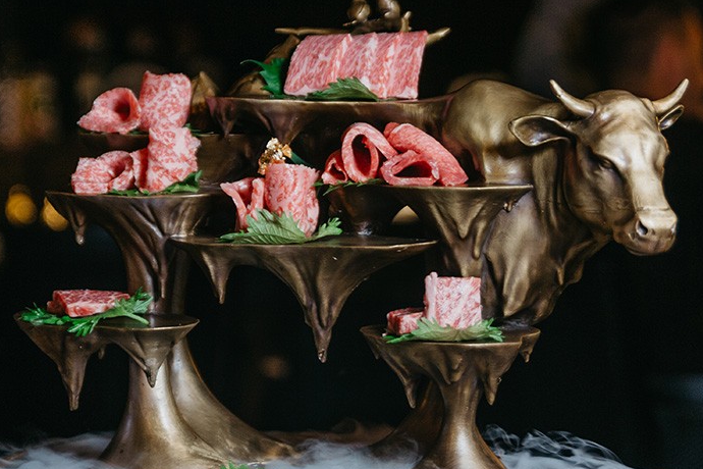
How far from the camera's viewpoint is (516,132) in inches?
45.9

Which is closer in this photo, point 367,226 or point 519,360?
point 367,226

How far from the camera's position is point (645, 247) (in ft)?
3.71

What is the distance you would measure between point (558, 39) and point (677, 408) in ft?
6.97

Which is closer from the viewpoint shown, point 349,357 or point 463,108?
point 463,108

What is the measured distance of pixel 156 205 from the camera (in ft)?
4.03

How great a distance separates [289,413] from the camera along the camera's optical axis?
10.3 feet

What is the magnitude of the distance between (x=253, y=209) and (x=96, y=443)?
38 centimetres

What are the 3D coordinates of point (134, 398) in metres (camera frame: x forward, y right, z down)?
(1.27, -0.21, 0.16)

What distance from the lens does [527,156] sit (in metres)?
1.21

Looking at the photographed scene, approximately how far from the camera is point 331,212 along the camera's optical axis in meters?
1.24

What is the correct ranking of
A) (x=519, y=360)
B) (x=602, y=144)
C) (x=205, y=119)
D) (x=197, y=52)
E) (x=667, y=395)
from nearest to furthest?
(x=602, y=144) < (x=205, y=119) < (x=667, y=395) < (x=519, y=360) < (x=197, y=52)

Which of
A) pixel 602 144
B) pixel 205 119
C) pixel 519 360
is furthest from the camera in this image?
pixel 519 360

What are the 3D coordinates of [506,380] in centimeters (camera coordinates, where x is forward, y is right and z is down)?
(261, 32, 30)

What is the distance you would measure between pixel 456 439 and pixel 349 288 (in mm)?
171

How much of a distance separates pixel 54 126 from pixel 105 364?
3.76 meters

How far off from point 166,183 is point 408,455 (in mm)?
365

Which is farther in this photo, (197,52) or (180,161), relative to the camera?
(197,52)

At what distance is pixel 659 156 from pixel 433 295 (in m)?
0.24

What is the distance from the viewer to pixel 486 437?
1.45 metres

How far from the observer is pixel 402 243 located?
45.8 inches

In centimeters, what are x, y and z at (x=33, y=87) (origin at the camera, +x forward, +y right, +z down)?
(666, -164, -76)

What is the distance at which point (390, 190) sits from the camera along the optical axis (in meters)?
1.15
